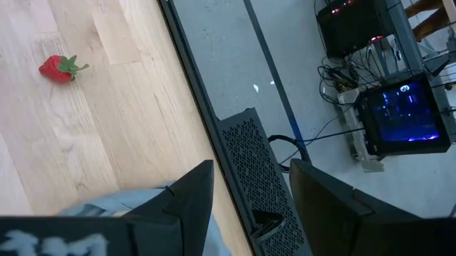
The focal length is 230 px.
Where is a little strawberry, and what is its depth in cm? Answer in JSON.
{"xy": [59, 68], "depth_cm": 28.8}
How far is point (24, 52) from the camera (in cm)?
29.5
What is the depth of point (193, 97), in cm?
40.9
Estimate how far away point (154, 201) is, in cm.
6.5
